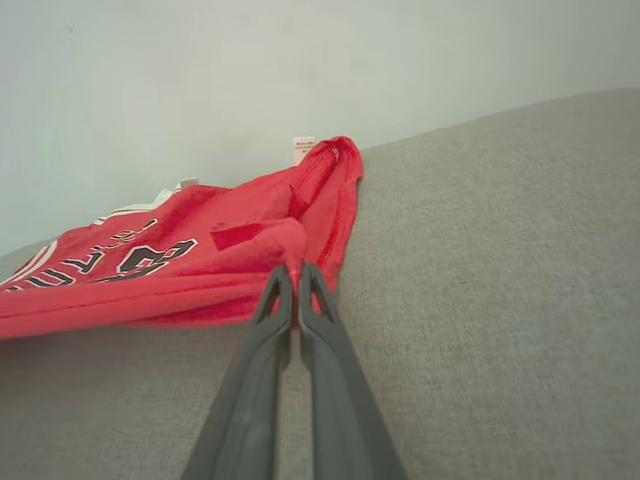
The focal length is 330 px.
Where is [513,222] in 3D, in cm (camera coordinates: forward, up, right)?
(21.8, 1.1, 12.6)

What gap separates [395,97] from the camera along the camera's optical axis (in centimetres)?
51.9

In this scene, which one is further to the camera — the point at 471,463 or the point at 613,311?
the point at 613,311

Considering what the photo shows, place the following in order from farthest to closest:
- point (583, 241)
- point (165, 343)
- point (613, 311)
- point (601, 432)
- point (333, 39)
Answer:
point (333, 39), point (165, 343), point (583, 241), point (613, 311), point (601, 432)

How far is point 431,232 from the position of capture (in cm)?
23.2

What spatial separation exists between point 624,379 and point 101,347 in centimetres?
31.8

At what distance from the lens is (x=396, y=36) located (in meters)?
0.475

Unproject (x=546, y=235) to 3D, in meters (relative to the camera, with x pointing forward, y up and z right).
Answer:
(0.201, 0.003, 0.137)

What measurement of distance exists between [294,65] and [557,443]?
529 millimetres

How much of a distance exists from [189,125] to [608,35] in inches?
24.85

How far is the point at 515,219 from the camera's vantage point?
0.219m

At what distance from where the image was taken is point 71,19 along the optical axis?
0.489 m

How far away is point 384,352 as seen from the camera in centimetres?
17.1

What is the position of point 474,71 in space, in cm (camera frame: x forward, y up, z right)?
(49.1, 24.3, 22.1)

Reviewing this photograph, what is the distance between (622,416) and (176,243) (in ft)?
1.027

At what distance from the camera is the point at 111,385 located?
0.207 m

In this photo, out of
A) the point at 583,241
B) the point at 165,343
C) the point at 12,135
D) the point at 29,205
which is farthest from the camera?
the point at 29,205

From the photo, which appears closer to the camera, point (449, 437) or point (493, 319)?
point (449, 437)

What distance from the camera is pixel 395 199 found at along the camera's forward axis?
0.275 metres

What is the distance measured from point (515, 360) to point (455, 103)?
1.529 feet

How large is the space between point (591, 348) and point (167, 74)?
24.12 inches

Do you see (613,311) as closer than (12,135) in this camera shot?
Yes

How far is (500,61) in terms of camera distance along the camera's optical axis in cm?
48.2
